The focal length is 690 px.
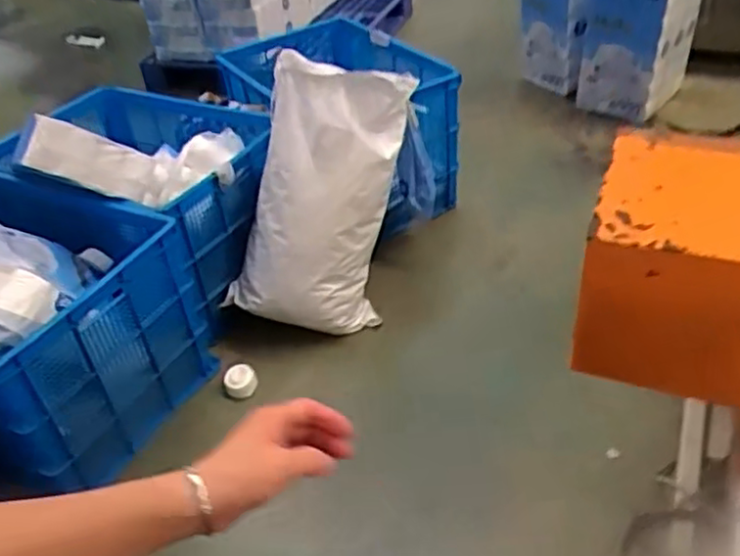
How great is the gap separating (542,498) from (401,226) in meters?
1.046

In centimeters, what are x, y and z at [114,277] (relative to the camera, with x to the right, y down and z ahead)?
(-57.3, -0.1, 153.5)

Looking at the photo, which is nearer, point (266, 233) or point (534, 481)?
point (534, 481)

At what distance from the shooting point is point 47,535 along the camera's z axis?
44.2 cm

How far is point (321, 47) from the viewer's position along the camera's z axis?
249.7 cm

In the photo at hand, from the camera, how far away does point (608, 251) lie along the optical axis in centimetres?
74.8

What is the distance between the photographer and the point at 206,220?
5.806ft

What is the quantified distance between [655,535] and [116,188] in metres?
1.450

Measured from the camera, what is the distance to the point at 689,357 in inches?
31.51

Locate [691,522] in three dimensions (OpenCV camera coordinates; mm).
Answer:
(620, 471, 1321)

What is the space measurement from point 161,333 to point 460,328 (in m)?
0.868

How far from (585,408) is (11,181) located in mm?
1663

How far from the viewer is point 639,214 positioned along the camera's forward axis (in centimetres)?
79.4

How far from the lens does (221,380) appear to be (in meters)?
1.862

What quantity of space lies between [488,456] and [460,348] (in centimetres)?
38.3

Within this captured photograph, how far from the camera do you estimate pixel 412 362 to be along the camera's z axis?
1965 millimetres

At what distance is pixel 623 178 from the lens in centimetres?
82.3

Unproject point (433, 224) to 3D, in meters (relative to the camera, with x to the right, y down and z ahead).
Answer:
(0.213, -0.180, 2.318)

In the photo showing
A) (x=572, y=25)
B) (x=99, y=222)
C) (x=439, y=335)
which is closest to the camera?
(x=99, y=222)

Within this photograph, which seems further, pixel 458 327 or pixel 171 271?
pixel 458 327

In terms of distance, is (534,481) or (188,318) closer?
(534,481)

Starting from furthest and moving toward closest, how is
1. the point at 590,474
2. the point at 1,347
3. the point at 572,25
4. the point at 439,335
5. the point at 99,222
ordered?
the point at 572,25, the point at 439,335, the point at 99,222, the point at 590,474, the point at 1,347

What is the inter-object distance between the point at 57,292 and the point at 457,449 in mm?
1015
